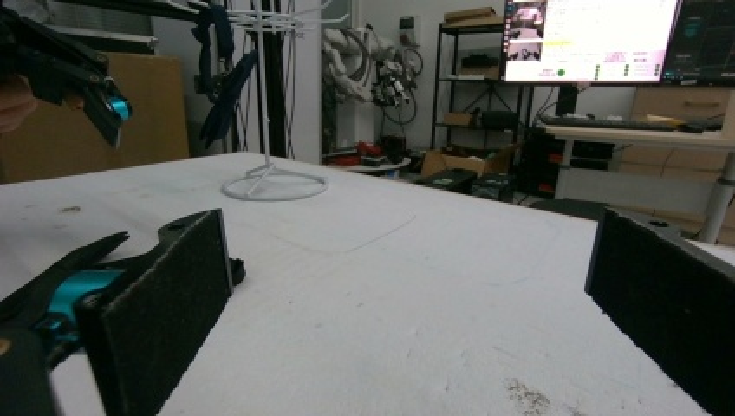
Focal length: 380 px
- sensor-to-spot at (281, 307) distance: 0.236m.
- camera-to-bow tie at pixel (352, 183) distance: Bow tie not found.
- white stand (x, y): (273, 184)
